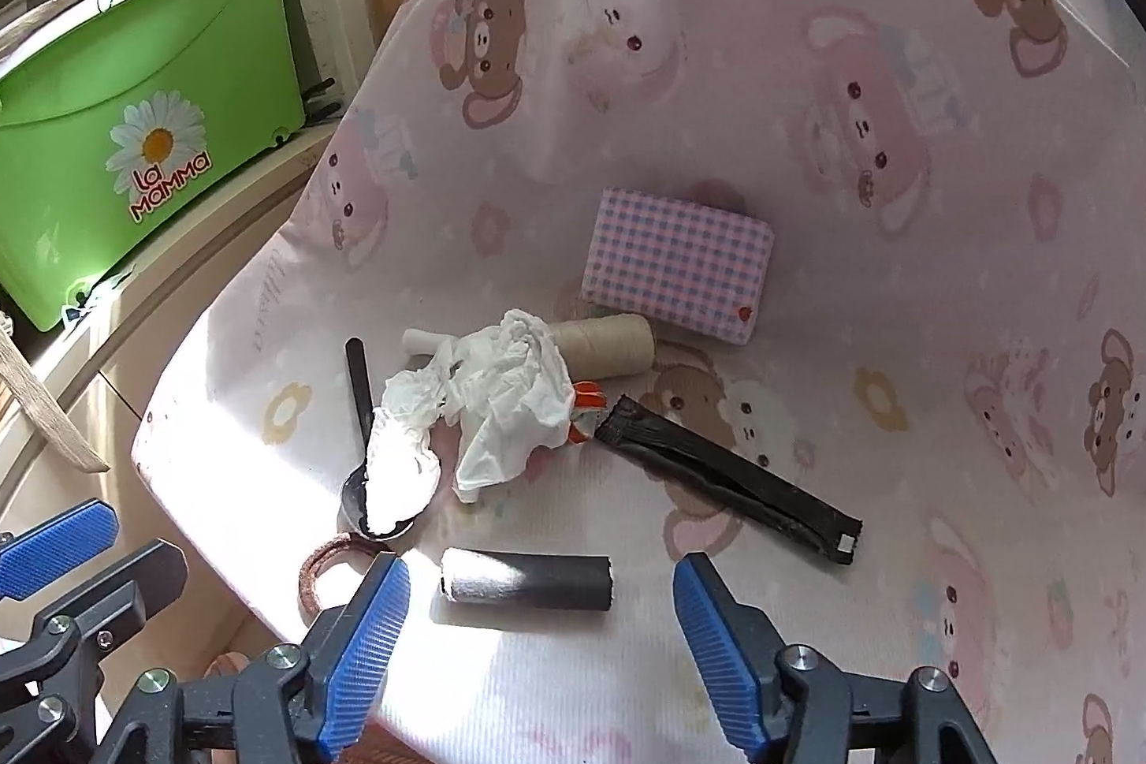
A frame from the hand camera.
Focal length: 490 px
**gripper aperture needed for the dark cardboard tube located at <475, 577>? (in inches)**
0.6

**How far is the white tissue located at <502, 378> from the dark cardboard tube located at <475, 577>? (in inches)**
2.4

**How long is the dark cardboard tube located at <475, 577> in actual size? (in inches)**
2.0

